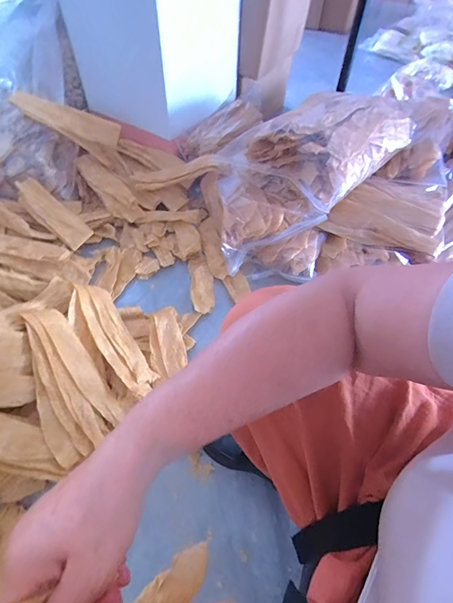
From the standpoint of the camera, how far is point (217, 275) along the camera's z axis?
39.97 inches

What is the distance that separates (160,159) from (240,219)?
1.531 feet

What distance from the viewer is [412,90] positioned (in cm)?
138.6

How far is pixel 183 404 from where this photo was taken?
0.233 metres

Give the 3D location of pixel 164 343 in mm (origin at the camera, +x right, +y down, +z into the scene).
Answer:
(-151, 102, 819)

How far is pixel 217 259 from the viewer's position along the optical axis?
3.359 ft

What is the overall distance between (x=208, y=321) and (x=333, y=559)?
65.8 centimetres

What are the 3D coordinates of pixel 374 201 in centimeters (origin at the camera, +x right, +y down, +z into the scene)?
(42.7, -28.9, 97.4)

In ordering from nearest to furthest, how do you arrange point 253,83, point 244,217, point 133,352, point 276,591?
point 276,591
point 133,352
point 244,217
point 253,83

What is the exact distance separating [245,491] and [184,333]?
38.6cm

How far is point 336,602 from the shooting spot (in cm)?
29.4

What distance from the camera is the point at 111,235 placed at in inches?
43.26

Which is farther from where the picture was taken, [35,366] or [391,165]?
[391,165]

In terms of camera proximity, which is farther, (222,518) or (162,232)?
(162,232)

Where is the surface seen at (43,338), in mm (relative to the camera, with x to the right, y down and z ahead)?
(-375, 76, 694)

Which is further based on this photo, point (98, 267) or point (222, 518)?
point (98, 267)

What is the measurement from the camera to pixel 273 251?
96.5 cm

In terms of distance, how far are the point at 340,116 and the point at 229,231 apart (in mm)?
446

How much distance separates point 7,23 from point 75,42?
0.202 meters

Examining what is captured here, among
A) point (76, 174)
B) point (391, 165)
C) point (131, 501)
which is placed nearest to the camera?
point (131, 501)

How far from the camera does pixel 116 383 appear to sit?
0.767 m

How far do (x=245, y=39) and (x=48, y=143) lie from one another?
31.22 inches

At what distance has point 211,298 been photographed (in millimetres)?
967
